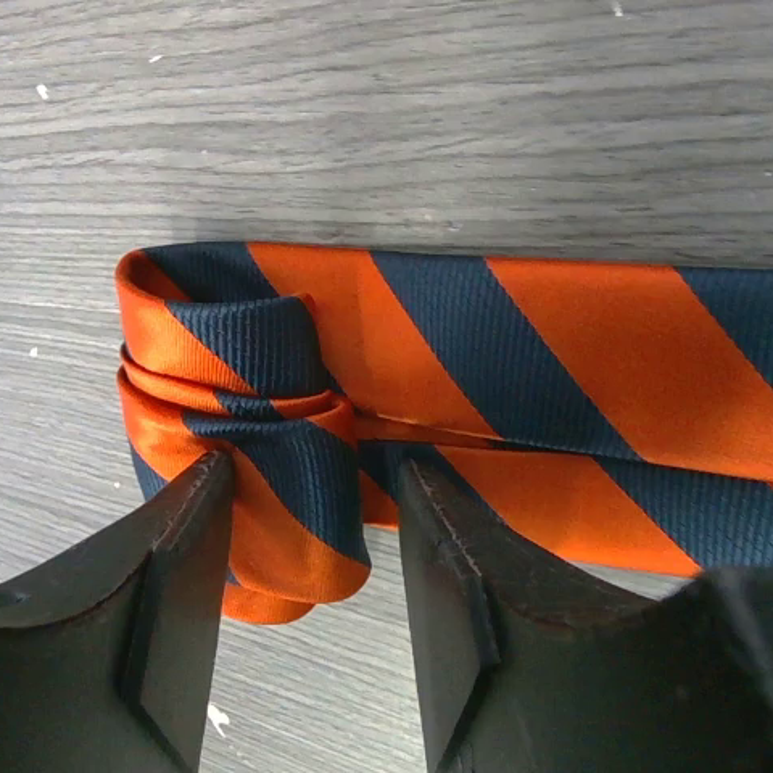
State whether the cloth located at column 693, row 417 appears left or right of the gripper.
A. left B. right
B
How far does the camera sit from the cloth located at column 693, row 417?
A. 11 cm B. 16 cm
A
